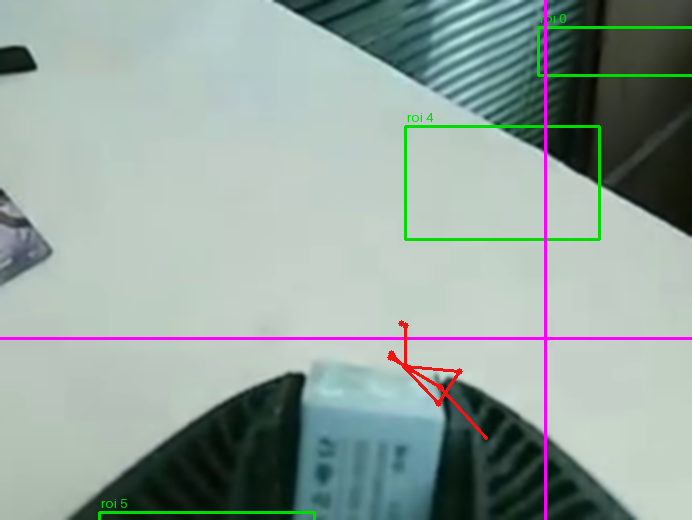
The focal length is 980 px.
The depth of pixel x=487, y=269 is 0.475 m.
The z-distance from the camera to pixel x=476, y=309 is 0.456 m.
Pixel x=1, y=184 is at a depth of 0.497 m.
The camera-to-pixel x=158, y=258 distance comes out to 0.467 m.
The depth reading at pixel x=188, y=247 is 0.474 m.
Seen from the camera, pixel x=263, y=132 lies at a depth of 0.540 m.
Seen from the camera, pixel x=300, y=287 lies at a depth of 0.460 m.
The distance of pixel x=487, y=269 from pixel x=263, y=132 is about 0.151 m.
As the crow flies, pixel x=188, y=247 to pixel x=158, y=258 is 0.015 m.
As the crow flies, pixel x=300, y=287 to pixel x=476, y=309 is 0.083 m.
